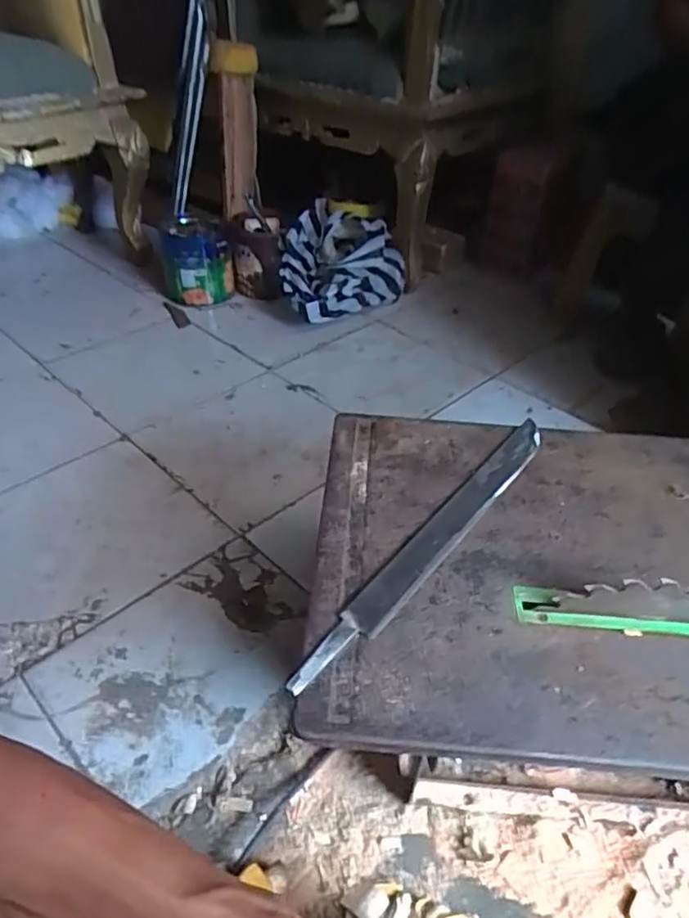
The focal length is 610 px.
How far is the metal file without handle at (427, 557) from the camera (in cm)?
51.0
